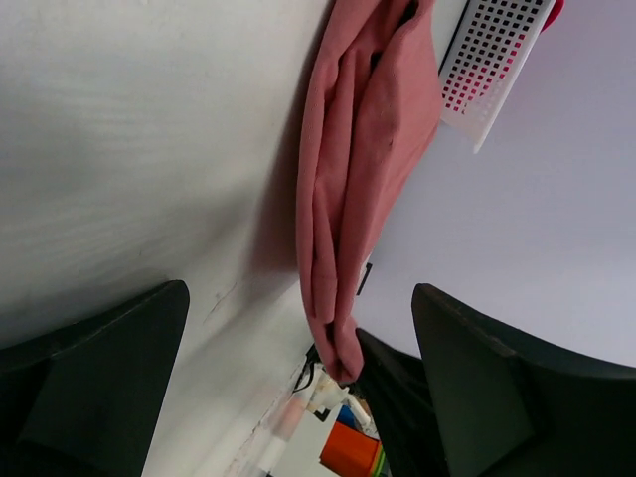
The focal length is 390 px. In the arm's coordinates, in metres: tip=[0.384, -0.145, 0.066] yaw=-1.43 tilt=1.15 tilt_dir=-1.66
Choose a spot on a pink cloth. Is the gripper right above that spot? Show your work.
Pink cloth: pixel (372, 114)
Going straight down, the gripper lands at: (207, 247)
Gap right in the picture ≈ 0.087 m
Gap up in the picture ≈ 0.009 m
Picture right, in the arm's axes = (cos(yaw), sin(yaw)) = (cos(-1.43), sin(-1.43)) = (0.140, -0.990)
Picture up, in the arm's axes = (-sin(yaw), cos(yaw)) = (0.990, 0.140)
Move = gap right × picture right + gap up × picture up = 0.087 × (0.140, -0.990) + 0.009 × (0.990, 0.140) = (0.021, -0.085) m
New position = tip + move = (0.384, -0.145) + (0.021, -0.085) = (0.405, -0.230) m
Length of the move = √(0.021² + (-0.085)²) = 0.088 m
Lined up (within 0.02 m)? 0.088 ≥ 0.02, so no
